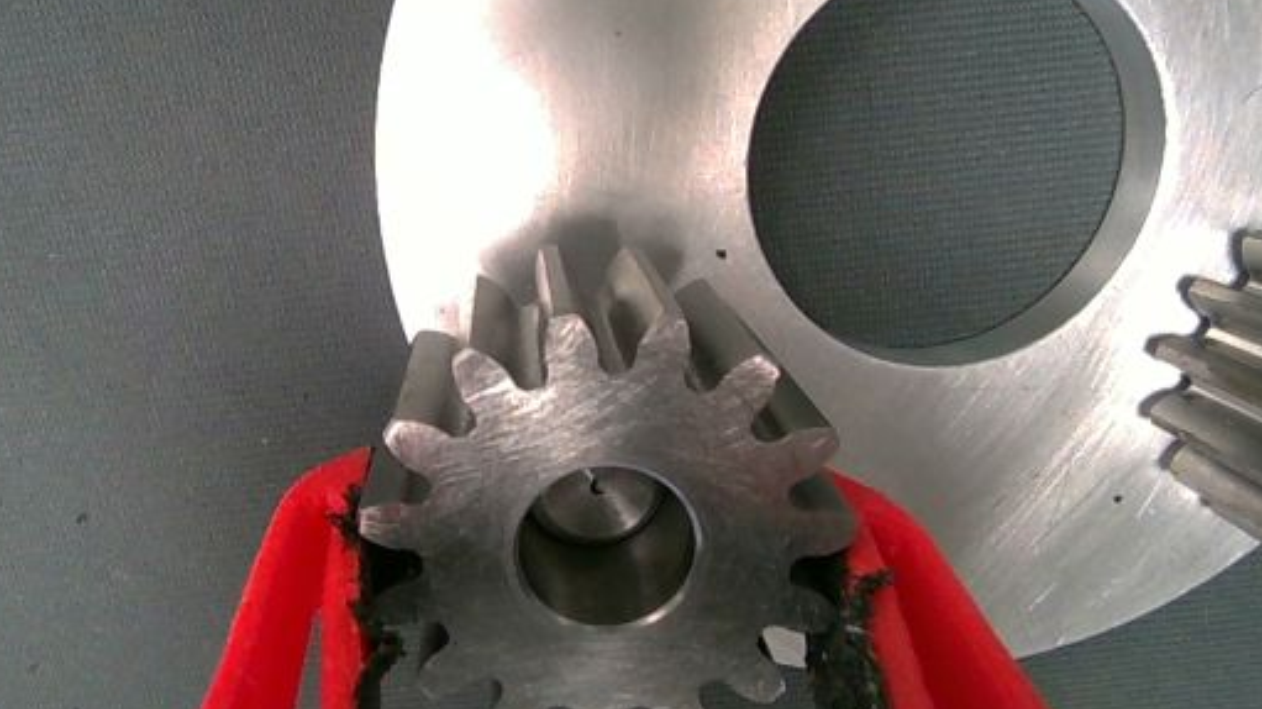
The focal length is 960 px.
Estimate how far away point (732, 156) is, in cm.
11.3
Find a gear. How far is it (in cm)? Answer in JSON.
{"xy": [608, 510], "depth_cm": 8.7}
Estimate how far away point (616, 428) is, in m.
0.076
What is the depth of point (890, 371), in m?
0.119
